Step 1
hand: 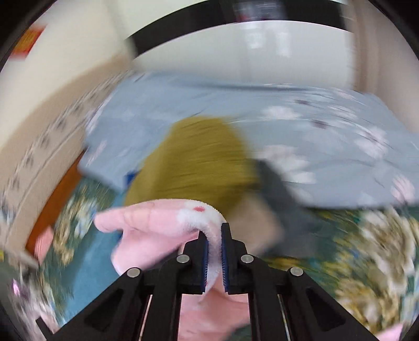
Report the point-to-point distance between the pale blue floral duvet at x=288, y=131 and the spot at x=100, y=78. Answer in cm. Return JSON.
{"answer_cm": 129.1}

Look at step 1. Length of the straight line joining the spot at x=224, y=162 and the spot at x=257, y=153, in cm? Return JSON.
{"answer_cm": 20.9}

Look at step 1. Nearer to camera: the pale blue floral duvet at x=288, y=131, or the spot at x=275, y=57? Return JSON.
{"answer": "pale blue floral duvet at x=288, y=131"}

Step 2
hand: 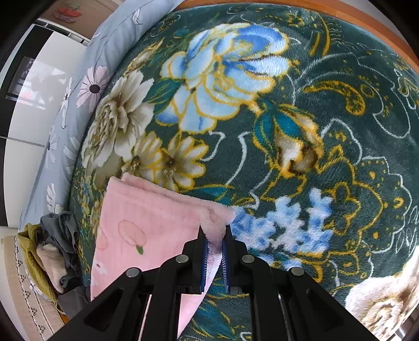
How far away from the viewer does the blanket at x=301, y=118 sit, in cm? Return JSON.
{"answer_cm": 11.6}

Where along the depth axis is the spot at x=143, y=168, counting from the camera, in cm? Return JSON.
{"answer_cm": 19.8}

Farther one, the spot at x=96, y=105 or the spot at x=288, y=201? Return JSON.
{"answer": "spot at x=96, y=105"}

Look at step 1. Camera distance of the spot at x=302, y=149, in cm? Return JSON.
{"answer_cm": 41.5}

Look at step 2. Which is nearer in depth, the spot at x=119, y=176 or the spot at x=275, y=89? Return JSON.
{"answer": "spot at x=275, y=89"}

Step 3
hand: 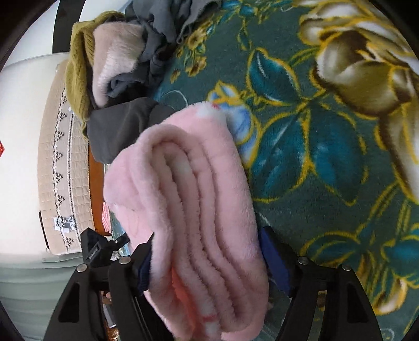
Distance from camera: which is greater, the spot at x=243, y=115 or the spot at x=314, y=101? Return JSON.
{"answer": "spot at x=243, y=115"}

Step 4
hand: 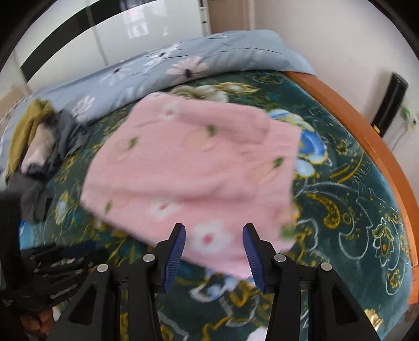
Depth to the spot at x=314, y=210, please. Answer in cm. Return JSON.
{"answer_cm": 18.5}

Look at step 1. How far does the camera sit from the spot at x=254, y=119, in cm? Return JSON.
{"answer_cm": 56.0}

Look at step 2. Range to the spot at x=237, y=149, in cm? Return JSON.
{"answer_cm": 14.3}

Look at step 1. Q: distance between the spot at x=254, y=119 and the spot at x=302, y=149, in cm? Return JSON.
{"answer_cm": 23.0}

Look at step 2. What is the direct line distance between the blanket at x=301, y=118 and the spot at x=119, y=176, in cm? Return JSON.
{"answer_cm": 25.3}

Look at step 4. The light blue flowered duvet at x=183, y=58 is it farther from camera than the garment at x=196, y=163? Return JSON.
{"answer": true}

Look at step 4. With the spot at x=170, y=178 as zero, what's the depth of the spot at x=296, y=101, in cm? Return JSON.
{"answer_cm": 16.0}

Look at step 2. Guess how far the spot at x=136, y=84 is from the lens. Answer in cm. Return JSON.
{"answer_cm": 23.6}

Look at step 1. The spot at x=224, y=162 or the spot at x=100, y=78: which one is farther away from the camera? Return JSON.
{"answer": "spot at x=100, y=78"}

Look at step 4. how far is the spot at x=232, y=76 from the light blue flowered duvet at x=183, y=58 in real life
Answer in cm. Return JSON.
{"answer_cm": 17.1}

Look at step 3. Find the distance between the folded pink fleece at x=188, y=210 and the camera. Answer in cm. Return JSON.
{"answer_cm": 10.4}

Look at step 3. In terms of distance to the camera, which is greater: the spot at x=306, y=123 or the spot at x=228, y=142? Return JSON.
{"answer": "spot at x=228, y=142"}

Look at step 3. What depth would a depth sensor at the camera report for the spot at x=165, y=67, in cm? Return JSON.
{"answer_cm": 21.6}

